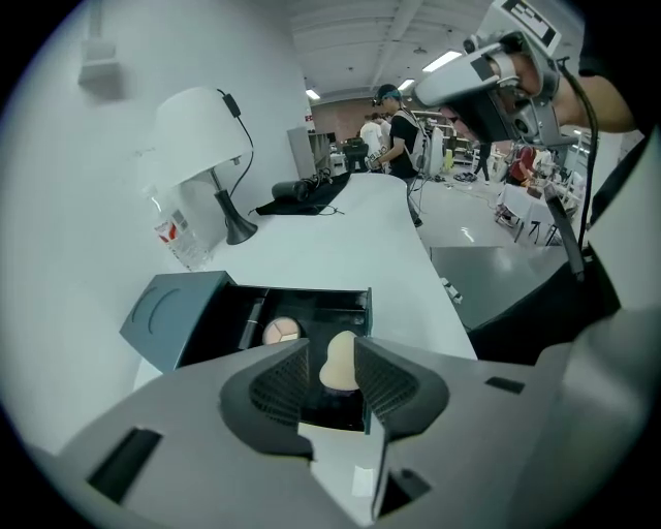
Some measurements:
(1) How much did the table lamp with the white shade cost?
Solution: The photo doesn't show what the lamp cost, so I can't tell.
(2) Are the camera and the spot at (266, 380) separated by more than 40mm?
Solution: Yes.
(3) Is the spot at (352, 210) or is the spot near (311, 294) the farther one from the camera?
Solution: the spot at (352, 210)
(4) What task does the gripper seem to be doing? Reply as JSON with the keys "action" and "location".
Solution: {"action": "picking up or putting down a pale rounded object", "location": "open dark drawer or box on the white table"}
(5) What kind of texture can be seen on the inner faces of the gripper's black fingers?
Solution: They have a fine, grid-like textured surface.
